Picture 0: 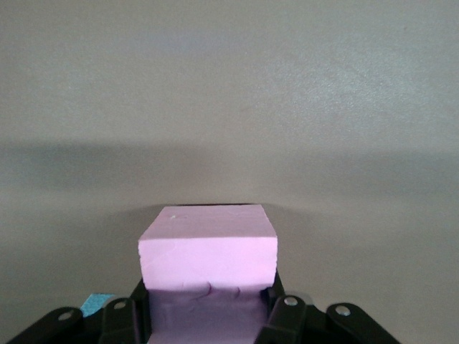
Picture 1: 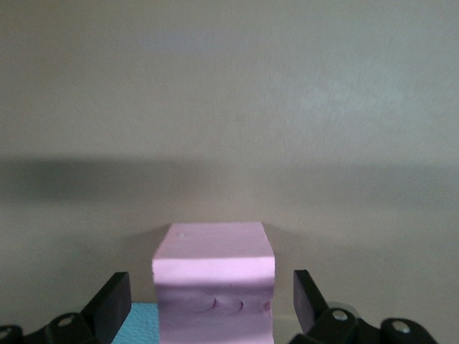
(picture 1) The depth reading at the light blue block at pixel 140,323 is 20.2 centimetres.
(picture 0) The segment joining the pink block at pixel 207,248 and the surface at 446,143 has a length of 17.7 centimetres.
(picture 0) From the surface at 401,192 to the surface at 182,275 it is 15.9 centimetres.
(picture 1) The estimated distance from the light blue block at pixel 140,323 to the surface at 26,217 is 11.0 centimetres.
